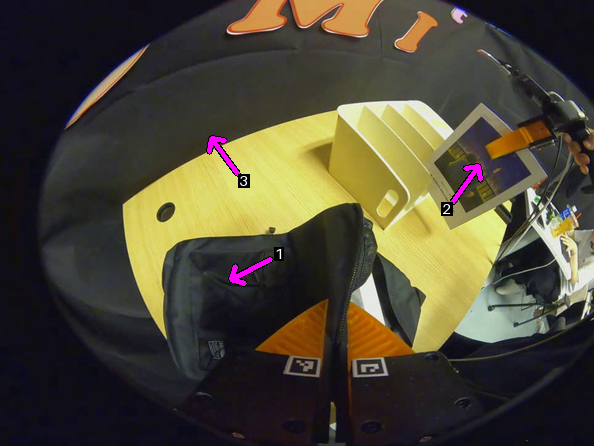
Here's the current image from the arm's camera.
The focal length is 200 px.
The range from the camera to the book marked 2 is 19cm.
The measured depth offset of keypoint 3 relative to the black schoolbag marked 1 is 16cm.
